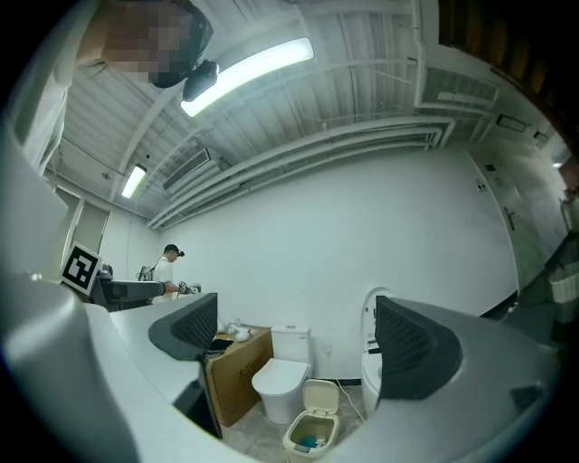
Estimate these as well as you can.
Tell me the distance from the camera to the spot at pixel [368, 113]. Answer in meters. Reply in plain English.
In camera coordinates, the spot at pixel [368, 113] has a depth of 1.23 metres.
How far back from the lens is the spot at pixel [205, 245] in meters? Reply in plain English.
The distance between the lens and the spot at pixel [205, 245] is 2.08 metres.
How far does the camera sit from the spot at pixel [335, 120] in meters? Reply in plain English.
Looking through the camera, the spot at pixel [335, 120] is about 1.38 metres away.
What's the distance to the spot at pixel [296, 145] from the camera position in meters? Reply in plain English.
The distance from the camera to the spot at pixel [296, 145] is 1.35 metres.
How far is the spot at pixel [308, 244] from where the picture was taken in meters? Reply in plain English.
In camera coordinates, the spot at pixel [308, 244] has a depth of 1.45 metres.
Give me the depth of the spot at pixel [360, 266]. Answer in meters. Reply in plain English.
The spot at pixel [360, 266] is at a depth of 1.19 metres.
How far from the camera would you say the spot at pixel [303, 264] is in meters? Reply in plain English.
Seen from the camera, the spot at pixel [303, 264] lies at a depth of 1.40 metres.
